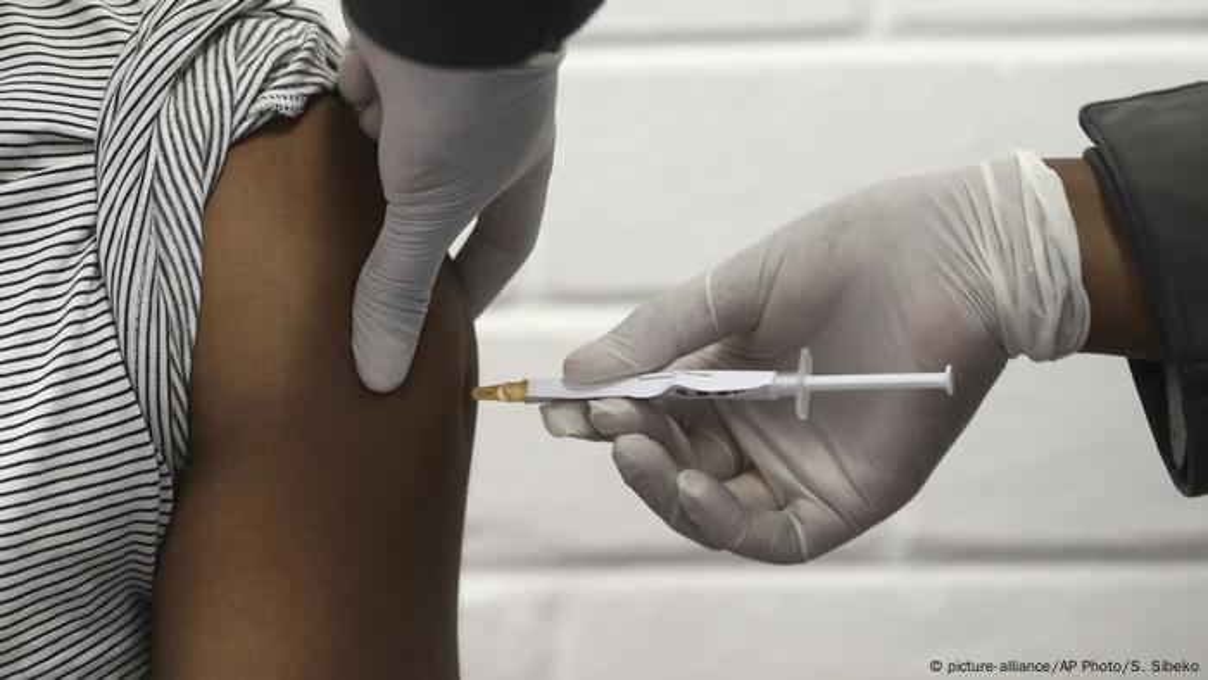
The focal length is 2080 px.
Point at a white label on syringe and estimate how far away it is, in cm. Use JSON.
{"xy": [658, 385], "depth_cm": 63.8}
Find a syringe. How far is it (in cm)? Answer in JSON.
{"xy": [715, 387], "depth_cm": 62.4}
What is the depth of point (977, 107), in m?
0.91
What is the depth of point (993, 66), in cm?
90.2
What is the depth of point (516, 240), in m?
0.67
